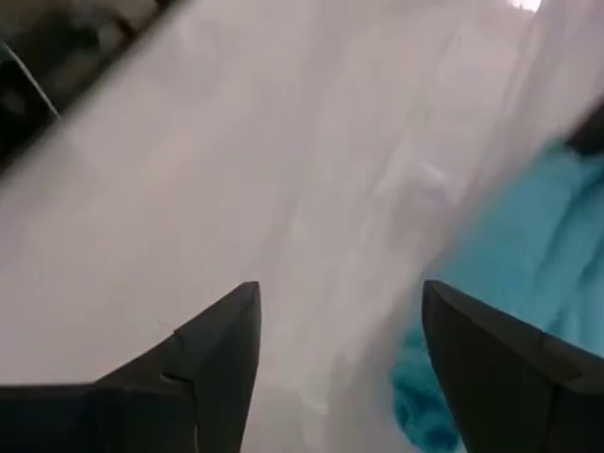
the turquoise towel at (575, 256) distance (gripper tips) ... 4.7 in
